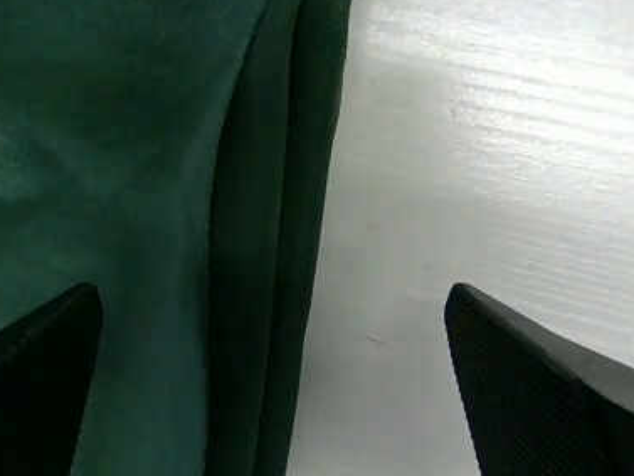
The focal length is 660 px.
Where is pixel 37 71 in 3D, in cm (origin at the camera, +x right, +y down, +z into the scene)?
(-7.6, -4.5, 17.5)

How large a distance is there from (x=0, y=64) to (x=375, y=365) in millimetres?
132

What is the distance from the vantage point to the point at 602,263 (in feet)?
0.557

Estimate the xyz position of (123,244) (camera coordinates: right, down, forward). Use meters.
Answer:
(-0.054, 0.002, 0.181)

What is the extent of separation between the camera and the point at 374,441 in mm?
185

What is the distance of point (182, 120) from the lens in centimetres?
17.3

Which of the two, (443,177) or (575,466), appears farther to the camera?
(443,177)

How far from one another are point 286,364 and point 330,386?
17 millimetres

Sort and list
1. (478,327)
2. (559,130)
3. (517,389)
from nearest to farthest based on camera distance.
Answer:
1. (517,389)
2. (478,327)
3. (559,130)

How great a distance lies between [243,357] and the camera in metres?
0.171

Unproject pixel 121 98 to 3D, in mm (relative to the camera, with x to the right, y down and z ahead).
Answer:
(-52, -37, 173)

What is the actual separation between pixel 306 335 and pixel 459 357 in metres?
0.052

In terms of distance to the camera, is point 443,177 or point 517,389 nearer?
point 517,389

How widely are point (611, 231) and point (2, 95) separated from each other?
0.542ft

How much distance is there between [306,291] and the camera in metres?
0.173

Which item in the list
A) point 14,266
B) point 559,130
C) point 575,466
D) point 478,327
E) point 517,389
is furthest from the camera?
point 14,266

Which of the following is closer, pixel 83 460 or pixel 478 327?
pixel 478 327

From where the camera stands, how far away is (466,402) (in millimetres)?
136

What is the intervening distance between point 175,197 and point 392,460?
94mm

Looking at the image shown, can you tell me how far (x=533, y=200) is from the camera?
0.555ft

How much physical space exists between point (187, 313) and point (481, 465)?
8.8cm

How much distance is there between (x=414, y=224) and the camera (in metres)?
0.173

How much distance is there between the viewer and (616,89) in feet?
0.532
